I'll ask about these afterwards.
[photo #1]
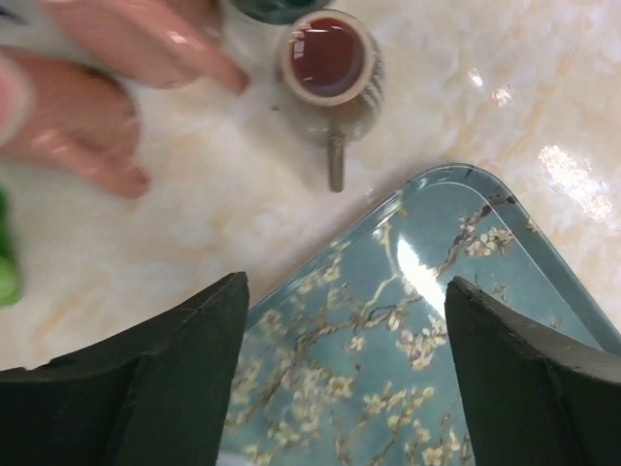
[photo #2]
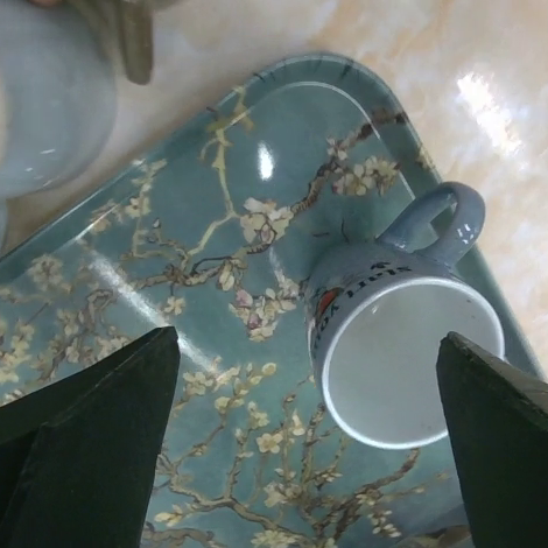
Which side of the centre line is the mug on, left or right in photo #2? Right.
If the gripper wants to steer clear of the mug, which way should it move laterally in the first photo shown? Right.
